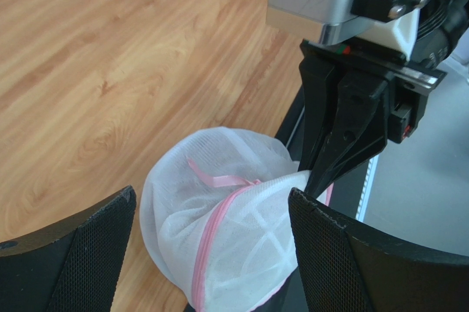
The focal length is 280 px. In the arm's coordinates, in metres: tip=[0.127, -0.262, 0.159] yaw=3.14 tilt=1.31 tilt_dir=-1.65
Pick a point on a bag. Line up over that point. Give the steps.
Bag: at (224, 214)
Where the gripper would land: (181, 223)
Offset right in the picture ≈ 0.025 m
Offset up in the picture ≈ 0.002 m
Picture right, in the arm's axes = (cos(yaw), sin(yaw)) = (cos(3.14), sin(3.14)) = (-1.000, 0.002)
Picture up, in the arm's axes = (-sin(yaw), cos(yaw)) = (-0.002, -1.000)
Move = offset right × picture right + offset up × picture up = 0.025 × (-1.000, 0.002) + 0.002 × (-0.002, -1.000) = (-0.025, -0.002) m
Goal = tip + move = (0.127, -0.262) + (-0.025, -0.002) = (0.102, -0.264) m
Length of the move = √((-0.025)² + (-0.002)²) = 0.025 m
Lined up to begin with (within 0.02 m)? 0.025 ≥ 0.02, so no
